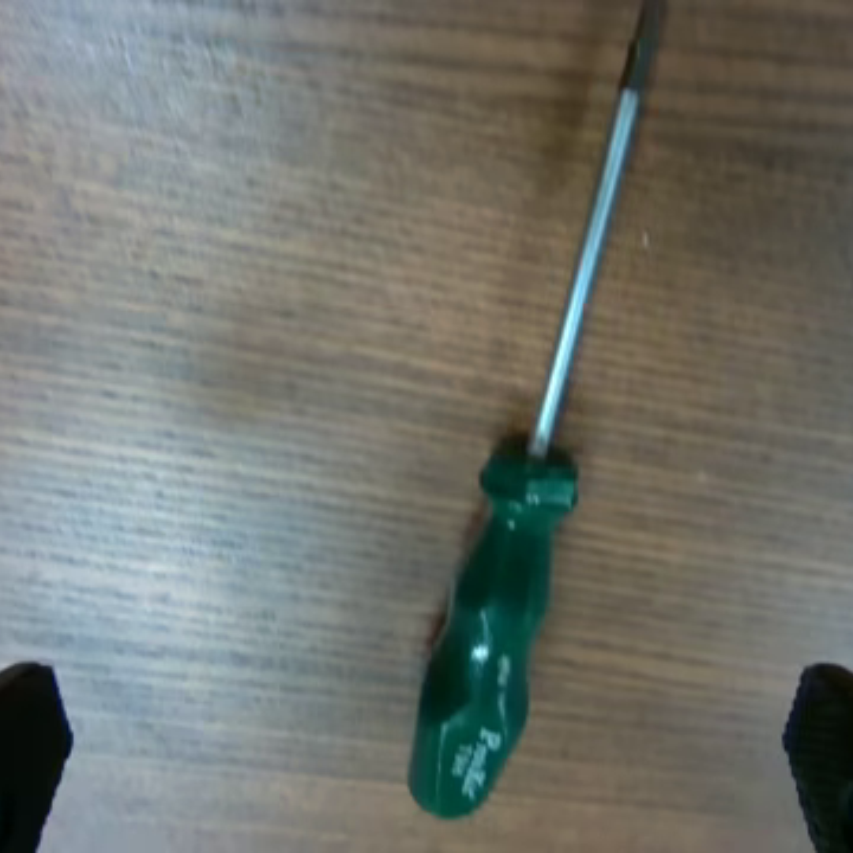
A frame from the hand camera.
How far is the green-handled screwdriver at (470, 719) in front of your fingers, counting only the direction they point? Around 2.4 cm
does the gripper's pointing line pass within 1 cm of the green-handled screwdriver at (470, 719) No
